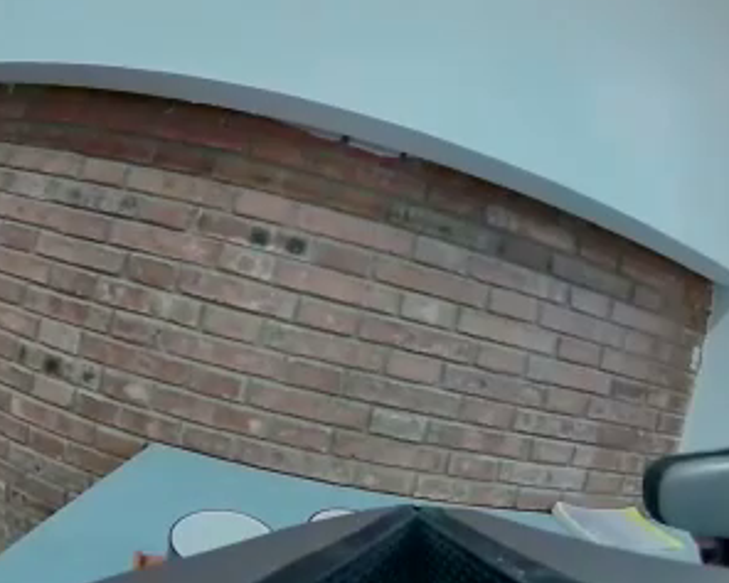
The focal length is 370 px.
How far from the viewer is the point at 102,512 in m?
0.391

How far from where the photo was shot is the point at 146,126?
2.295 feet

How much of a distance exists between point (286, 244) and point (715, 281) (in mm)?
1027

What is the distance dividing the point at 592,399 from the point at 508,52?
74.7 cm

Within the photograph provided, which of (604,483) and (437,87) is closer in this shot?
(437,87)

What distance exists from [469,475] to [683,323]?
68.1cm

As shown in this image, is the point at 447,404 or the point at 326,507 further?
the point at 447,404

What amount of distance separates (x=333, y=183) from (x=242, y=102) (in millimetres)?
224

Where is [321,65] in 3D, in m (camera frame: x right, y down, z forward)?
(-0.078, -0.385, 0.591)

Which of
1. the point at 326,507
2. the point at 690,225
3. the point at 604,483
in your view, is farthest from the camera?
the point at 604,483

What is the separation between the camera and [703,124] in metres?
0.645

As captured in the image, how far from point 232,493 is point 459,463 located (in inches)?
17.19

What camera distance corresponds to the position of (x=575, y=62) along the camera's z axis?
2.057 feet

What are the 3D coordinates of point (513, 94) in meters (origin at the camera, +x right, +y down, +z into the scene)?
(0.262, -0.365, 0.611)

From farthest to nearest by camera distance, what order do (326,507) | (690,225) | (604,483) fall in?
1. (604,483)
2. (690,225)
3. (326,507)

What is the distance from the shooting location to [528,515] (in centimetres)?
66.0

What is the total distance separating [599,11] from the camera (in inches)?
25.40

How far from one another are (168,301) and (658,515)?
29.83 inches

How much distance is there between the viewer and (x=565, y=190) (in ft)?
2.033

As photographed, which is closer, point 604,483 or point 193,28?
point 193,28

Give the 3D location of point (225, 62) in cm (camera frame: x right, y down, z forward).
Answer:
(-24.1, -39.2, 58.1)

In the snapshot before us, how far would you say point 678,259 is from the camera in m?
0.691

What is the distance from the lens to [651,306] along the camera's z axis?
2.451 feet
